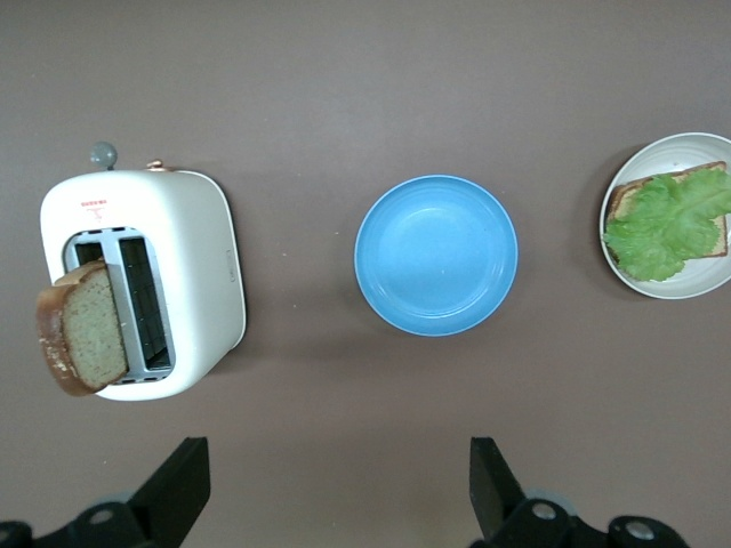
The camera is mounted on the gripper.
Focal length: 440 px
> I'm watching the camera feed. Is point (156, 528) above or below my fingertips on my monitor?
In the photo, point (156, 528) is below the fingertips.
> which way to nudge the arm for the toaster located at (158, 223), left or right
Looks like left.
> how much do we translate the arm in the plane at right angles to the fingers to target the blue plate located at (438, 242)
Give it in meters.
Shift it 0.095m to the right and 0.073m up.
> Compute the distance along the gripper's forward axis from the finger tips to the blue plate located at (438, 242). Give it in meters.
0.397m more.
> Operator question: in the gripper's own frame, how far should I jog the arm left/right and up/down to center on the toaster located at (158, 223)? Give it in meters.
The gripper should go 0.182m to the left and 0.092m up.
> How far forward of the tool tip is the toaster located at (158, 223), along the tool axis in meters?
Roughly 0.244m ahead of the tips.
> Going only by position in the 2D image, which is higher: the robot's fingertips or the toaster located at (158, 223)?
In the 2D image, the toaster located at (158, 223) appears higher than the robot's fingertips.
